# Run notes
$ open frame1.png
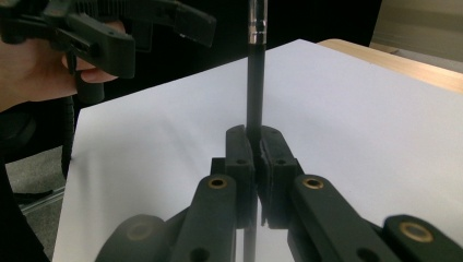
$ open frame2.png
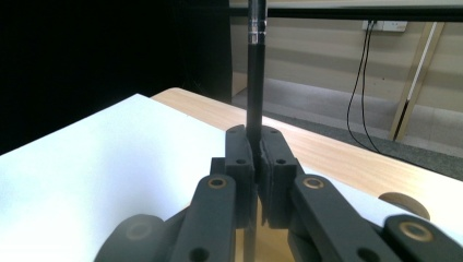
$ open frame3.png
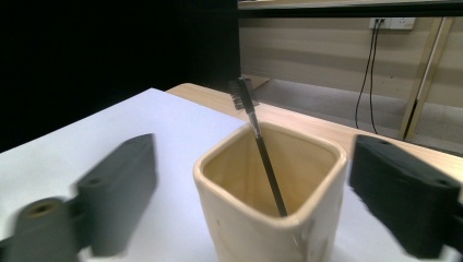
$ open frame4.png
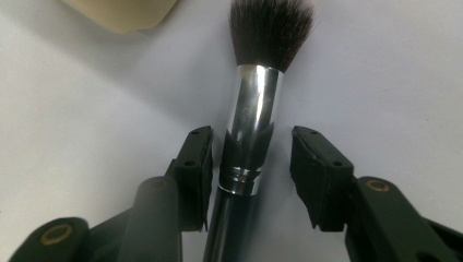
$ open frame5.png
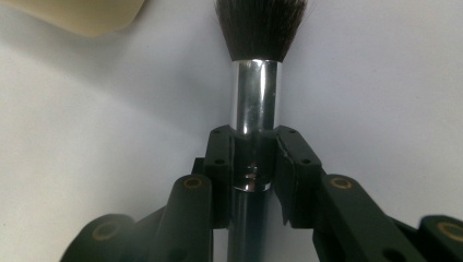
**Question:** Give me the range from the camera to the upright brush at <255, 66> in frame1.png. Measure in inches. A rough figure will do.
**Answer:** 3

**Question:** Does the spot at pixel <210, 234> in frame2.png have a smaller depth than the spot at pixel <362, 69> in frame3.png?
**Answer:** Yes.

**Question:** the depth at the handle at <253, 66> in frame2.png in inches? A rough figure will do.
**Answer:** 3

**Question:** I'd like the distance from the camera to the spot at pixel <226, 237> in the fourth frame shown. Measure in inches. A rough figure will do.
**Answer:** 4

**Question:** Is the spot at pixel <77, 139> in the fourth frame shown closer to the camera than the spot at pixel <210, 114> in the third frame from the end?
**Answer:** Yes.

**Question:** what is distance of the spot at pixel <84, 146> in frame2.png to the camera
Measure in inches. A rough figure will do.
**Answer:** 16

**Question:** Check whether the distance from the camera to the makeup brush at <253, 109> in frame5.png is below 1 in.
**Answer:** No.

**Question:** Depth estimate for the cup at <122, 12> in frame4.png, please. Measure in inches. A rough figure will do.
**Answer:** 4

